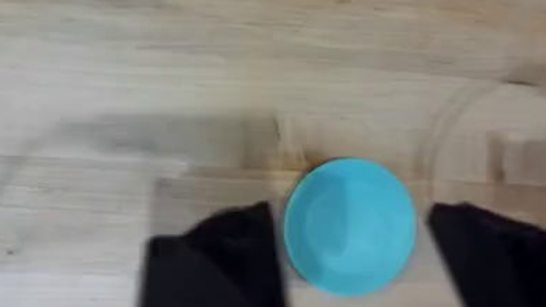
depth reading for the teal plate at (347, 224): 43.5 cm.
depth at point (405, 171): 45.2 cm.
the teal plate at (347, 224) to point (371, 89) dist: 11.8 cm.
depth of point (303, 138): 43.3 cm.
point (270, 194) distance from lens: 42.5 cm.
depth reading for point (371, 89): 44.8 cm.
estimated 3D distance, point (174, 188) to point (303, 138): 11.6 cm.
